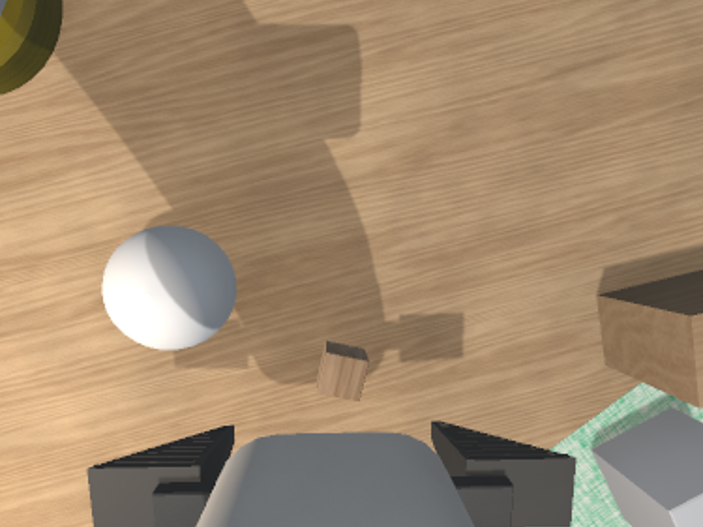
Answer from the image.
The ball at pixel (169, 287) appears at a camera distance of 0.15 meters.
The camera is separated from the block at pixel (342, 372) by 0.19 meters.
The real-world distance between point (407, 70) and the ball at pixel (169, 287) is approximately 0.16 meters.
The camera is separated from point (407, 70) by 0.21 meters.
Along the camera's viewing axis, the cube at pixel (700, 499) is 0.18 meters out.
